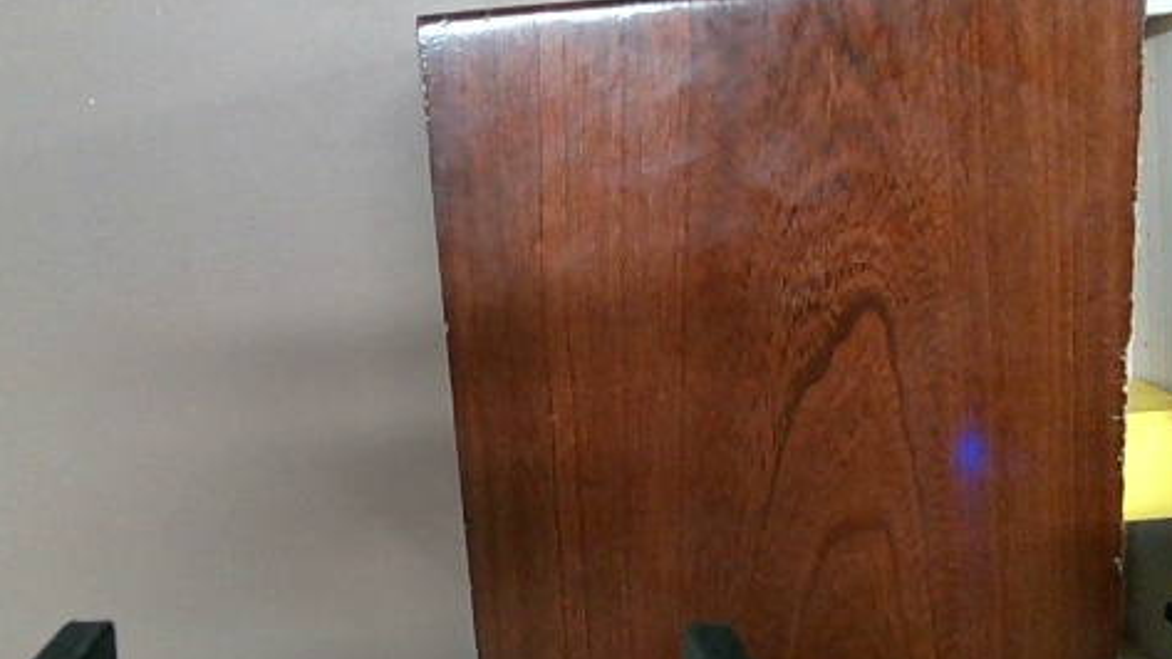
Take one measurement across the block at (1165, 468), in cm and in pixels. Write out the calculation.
Actual size ≈ 5.4 cm
Edges: (1165, 392), (1165, 519)
Apparent size = 519 - 392 = 127 px
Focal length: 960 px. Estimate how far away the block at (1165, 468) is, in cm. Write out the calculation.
Depth = focal length × actual size / apparent size = 960 × 5.4 / 127 = 40.8 cm
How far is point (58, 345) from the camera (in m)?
0.572
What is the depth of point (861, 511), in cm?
37.1
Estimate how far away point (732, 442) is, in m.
0.366
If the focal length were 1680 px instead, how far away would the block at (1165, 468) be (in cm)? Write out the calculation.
Depth = focal length × actual size / apparent size = 1680 × 5.4 / 127 = 71.4 cm
